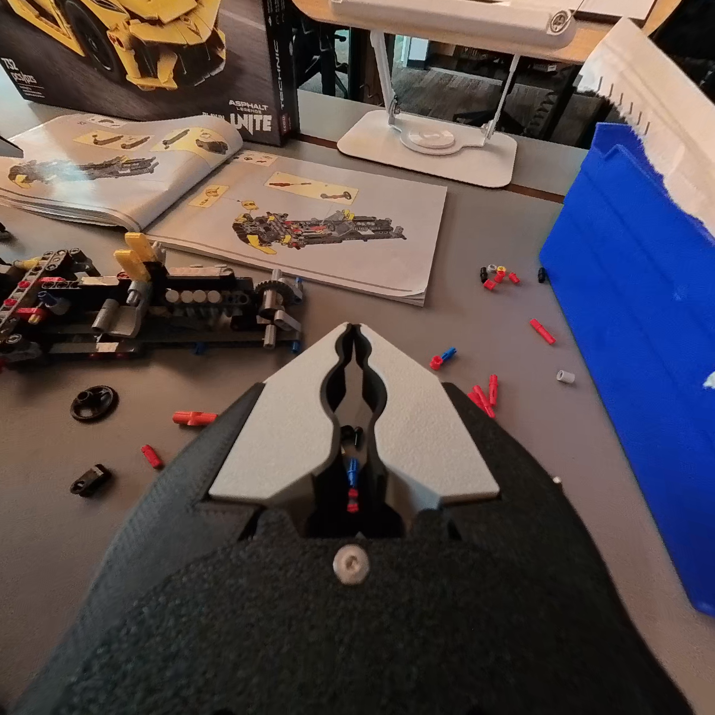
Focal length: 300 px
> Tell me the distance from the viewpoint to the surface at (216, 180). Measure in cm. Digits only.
32.6
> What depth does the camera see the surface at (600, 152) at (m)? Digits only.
0.204
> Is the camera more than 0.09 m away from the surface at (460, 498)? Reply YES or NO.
NO
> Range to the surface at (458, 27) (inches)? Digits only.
10.1
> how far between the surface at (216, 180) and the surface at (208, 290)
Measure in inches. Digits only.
7.9
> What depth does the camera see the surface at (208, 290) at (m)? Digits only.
0.200
